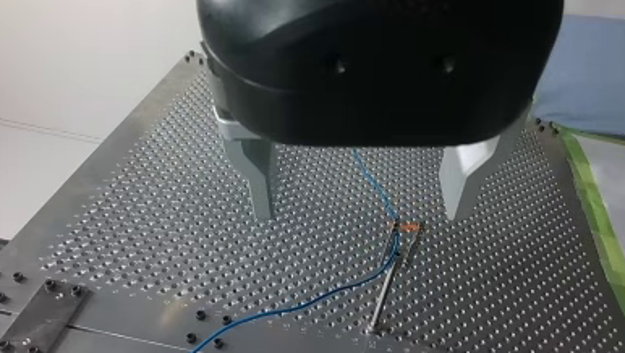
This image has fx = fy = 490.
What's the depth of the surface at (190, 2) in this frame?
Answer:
approximately 152.4 centimeters
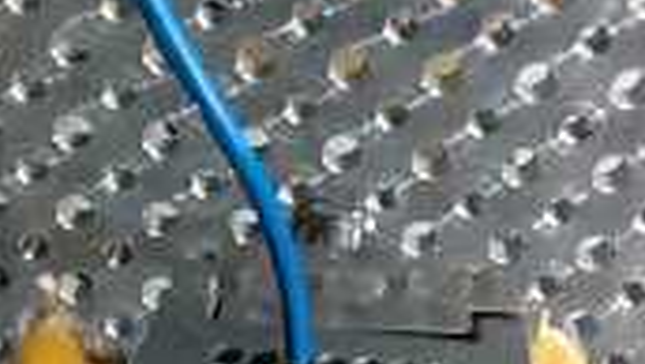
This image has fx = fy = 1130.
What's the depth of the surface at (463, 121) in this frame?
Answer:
approximately 24.8 centimeters
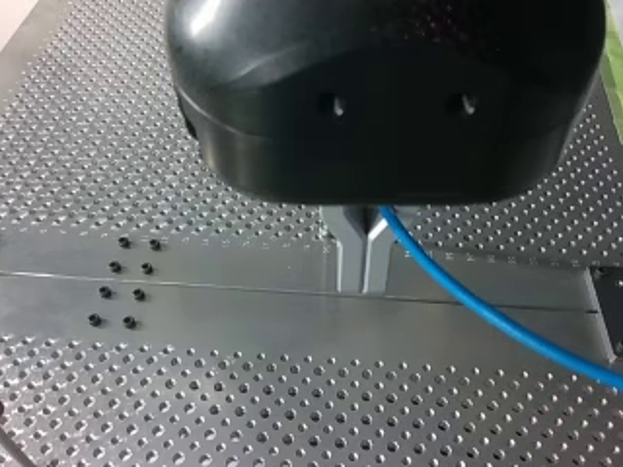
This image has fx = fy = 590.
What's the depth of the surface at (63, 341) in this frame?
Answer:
approximately 50.5 centimeters
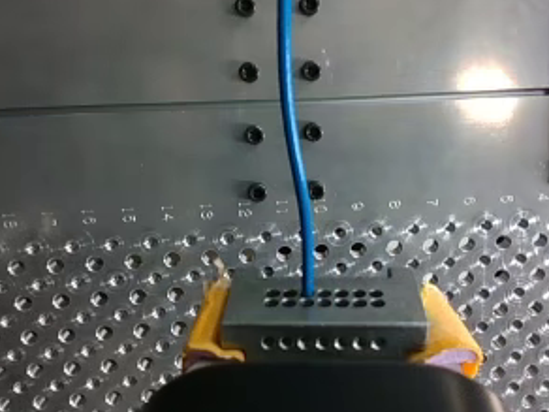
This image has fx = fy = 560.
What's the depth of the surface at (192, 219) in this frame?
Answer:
approximately 30.1 centimeters
